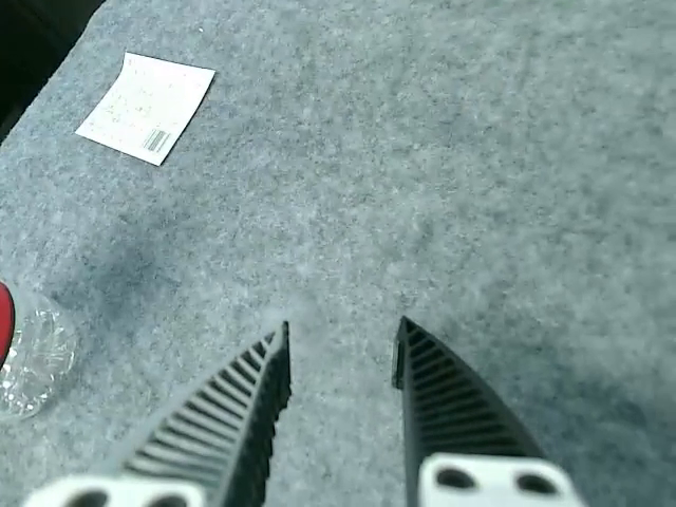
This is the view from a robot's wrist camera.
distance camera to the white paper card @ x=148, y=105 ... 0.288m
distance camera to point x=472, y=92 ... 0.205m
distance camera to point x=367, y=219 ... 0.202m
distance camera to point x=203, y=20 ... 0.297m
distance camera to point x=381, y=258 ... 0.195m
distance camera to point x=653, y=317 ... 0.152m
